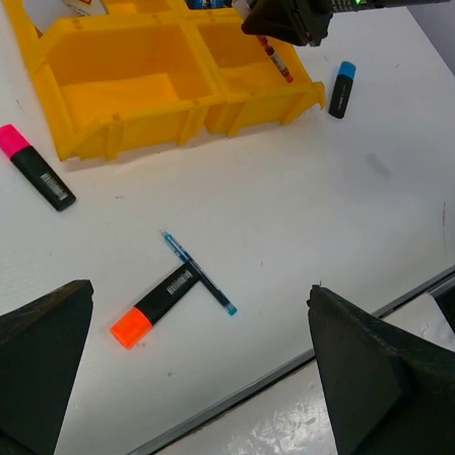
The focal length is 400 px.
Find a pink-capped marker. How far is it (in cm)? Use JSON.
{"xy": [31, 167], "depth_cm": 40.3}
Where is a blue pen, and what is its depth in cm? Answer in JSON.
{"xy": [210, 287], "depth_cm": 42.8}
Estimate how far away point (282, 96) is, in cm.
47.6
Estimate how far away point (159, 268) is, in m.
0.42
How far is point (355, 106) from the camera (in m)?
0.61
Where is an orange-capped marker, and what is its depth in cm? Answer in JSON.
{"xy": [156, 304], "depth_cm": 39.4}
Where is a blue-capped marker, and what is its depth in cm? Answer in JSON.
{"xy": [341, 87], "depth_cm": 59.2}
